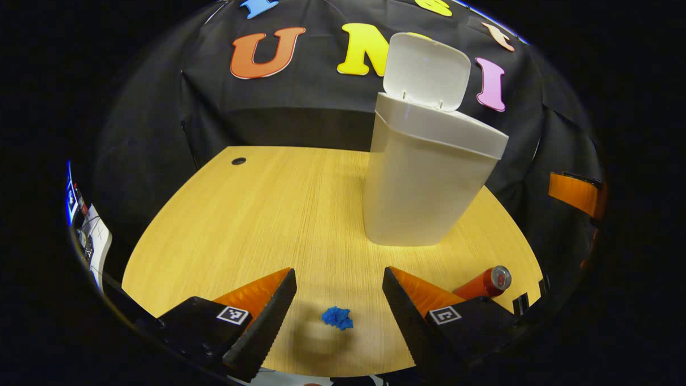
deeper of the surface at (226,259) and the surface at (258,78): surface at (258,78)
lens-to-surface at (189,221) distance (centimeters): 27.6
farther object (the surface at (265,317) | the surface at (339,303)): surface at (339,303)
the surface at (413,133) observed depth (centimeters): 17.1
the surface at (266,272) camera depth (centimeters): 23.1
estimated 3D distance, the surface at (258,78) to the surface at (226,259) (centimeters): 62.4
